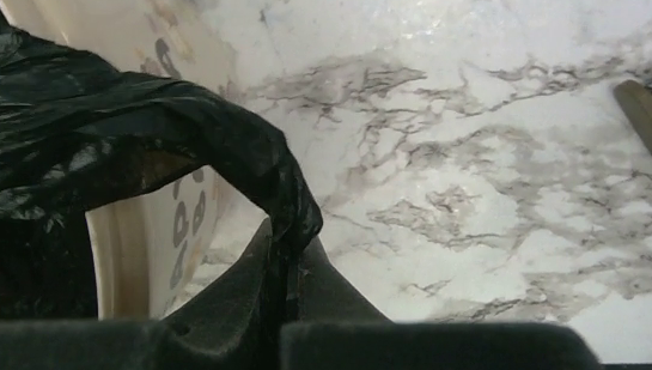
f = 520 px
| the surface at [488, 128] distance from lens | 34.1 cm |
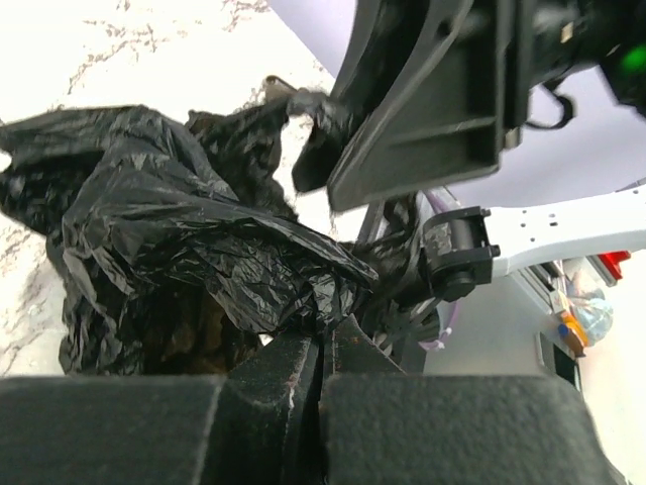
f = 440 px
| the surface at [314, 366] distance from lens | 8.5 cm |
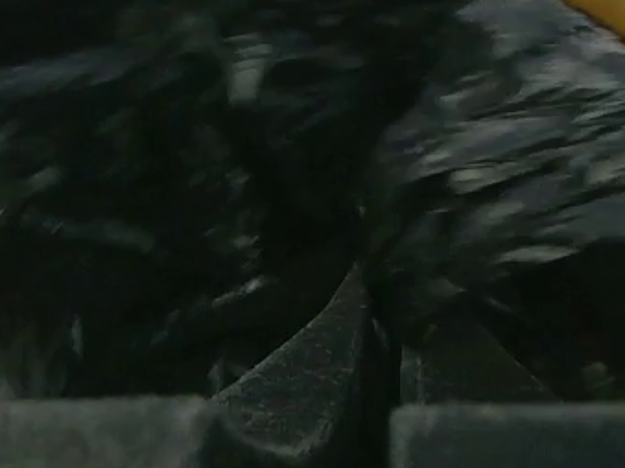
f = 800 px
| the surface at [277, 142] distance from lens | 14.5 cm |
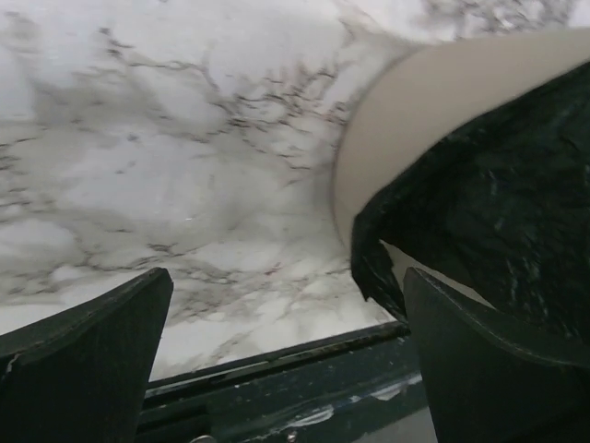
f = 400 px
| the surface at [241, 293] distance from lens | 29.7 cm |
